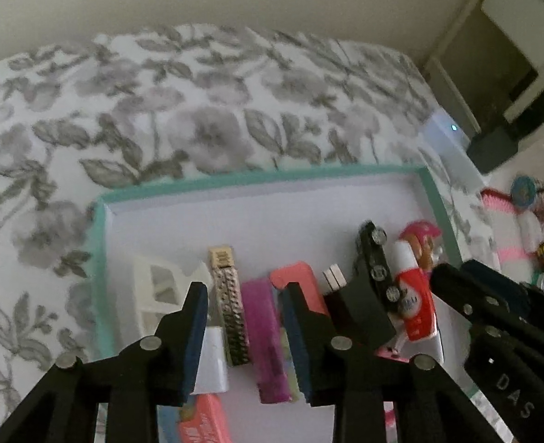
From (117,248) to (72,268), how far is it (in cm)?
4.2

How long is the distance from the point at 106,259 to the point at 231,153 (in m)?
0.14

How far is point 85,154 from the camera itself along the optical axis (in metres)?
0.21

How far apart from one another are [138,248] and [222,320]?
82 mm

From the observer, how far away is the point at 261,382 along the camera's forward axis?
0.503ft

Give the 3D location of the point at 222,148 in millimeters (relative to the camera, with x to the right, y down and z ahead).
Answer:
(-42, -64, 240)

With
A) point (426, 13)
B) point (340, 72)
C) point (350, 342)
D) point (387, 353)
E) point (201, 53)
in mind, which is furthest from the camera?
point (426, 13)

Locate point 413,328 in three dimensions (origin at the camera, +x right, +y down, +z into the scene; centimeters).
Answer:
(10.2, 7.5, 17.3)

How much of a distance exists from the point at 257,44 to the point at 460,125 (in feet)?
1.22

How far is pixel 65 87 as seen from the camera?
229 millimetres

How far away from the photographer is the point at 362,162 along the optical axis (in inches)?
10.71

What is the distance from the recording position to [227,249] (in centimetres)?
18.6

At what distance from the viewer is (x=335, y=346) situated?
7.8cm

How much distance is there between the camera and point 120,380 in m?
0.06

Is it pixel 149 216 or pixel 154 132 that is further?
pixel 154 132

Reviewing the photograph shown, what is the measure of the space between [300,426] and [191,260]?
0.495 ft

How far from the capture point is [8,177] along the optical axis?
0.18 metres

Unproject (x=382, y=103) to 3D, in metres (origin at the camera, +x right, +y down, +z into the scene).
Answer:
(0.142, -0.146, 0.318)

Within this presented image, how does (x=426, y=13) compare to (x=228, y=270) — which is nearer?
(x=228, y=270)

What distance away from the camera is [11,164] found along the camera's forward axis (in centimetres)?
18.2

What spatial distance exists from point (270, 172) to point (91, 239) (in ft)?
0.48

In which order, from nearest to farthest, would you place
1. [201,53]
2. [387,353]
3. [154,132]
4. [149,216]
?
[387,353], [149,216], [154,132], [201,53]

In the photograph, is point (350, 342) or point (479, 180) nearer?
point (350, 342)
